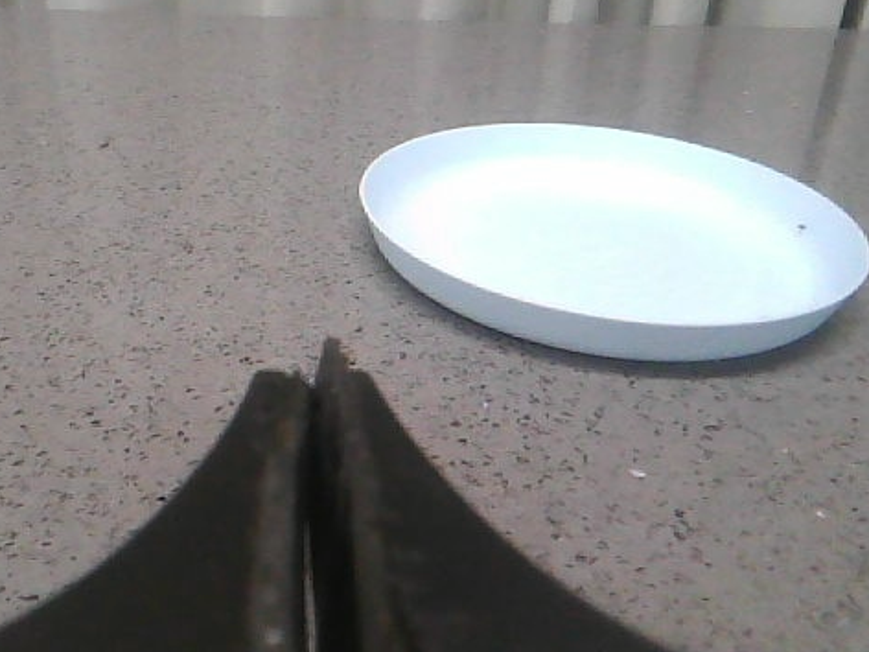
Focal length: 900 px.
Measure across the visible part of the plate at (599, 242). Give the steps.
Physical size ≈ 17.4 cm
Edge pixels: (364, 207), (863, 278)
Size in pixels = √((863 - 364)² + (278 - 207)²) = 504 px
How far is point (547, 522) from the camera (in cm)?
22.0
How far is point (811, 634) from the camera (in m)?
0.19
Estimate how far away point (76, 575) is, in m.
0.21
